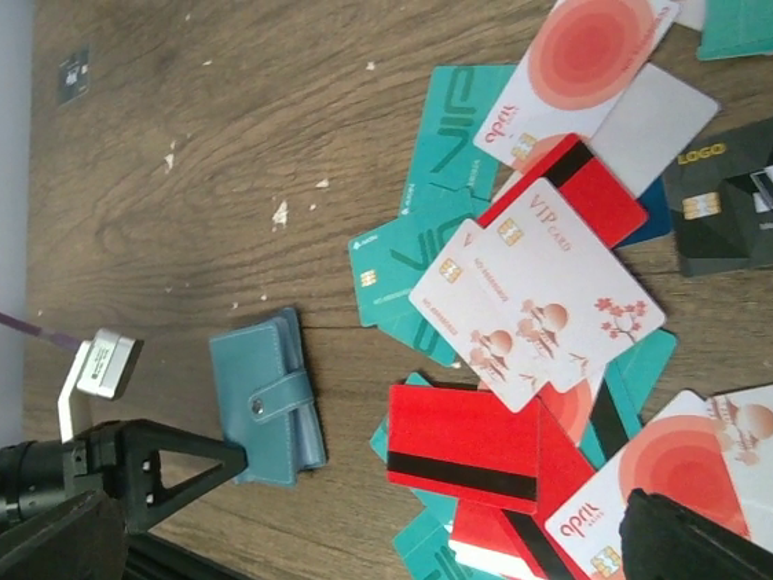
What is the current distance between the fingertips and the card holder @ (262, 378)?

Approx. 10.3 inches.

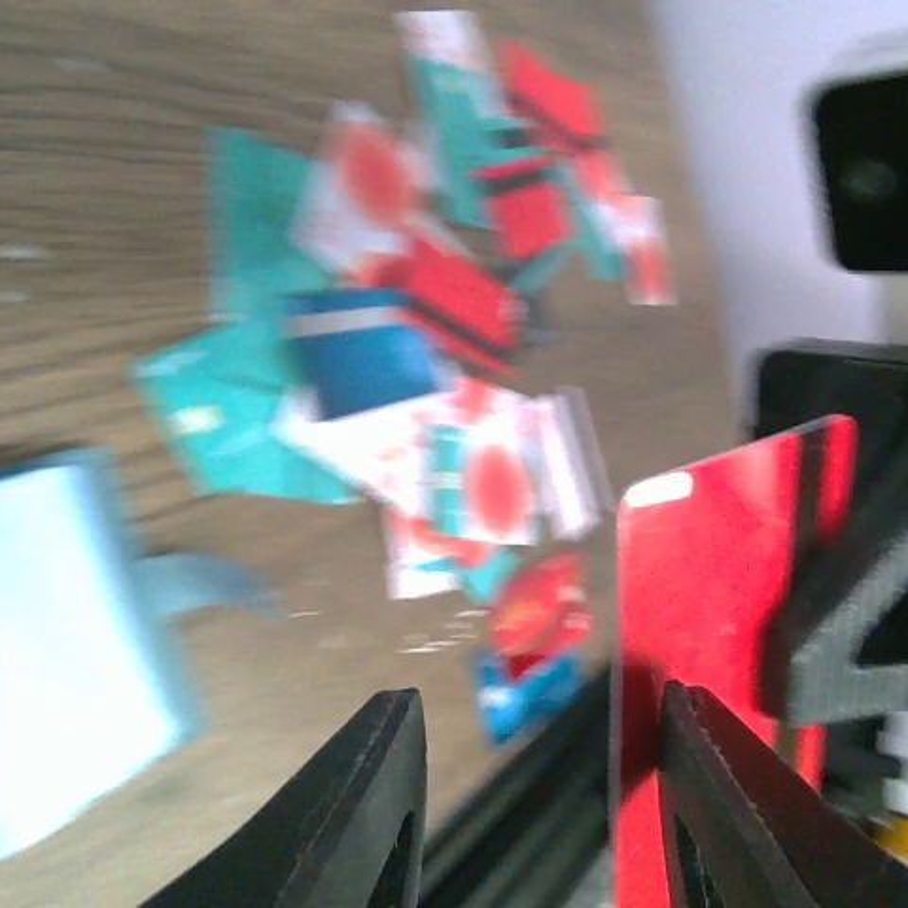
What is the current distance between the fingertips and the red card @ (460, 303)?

Approx. 12.8 inches.

